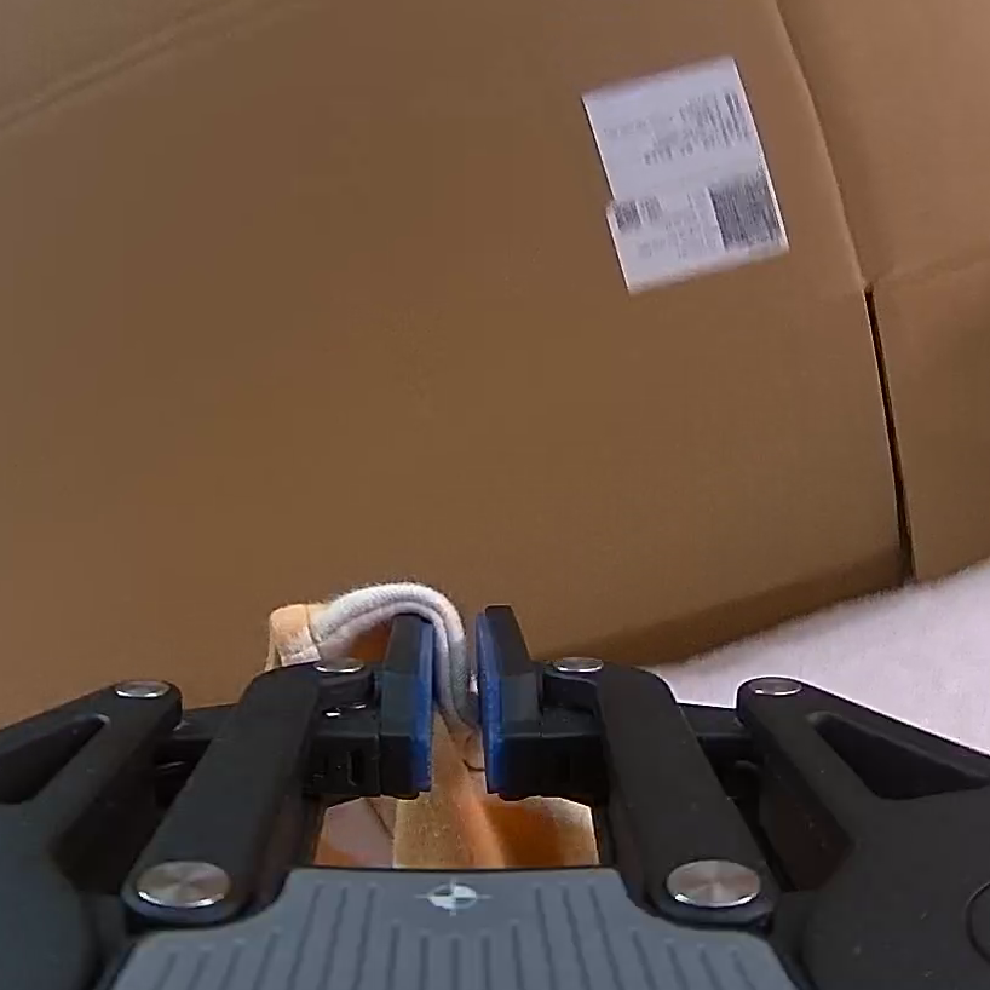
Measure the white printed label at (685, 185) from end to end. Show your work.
Physical span: about 9.2 cm
Edge pixels: (657, 75), (708, 271)
Span in the image = sqrt((708 - 657)^2 + (271 - 75)^2) = 203 px
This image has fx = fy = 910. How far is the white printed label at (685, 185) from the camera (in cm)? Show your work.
Depth = focal length * physical span / span in the image = 910 * 9.2 / 203 = 41.2 cm
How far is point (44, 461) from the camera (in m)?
0.443
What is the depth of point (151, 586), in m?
0.453
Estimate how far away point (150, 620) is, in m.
0.459
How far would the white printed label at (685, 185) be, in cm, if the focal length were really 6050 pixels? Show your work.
Depth = focal length * physical span / span in the image = 6050 * 9.2 / 203 = 274.2 cm
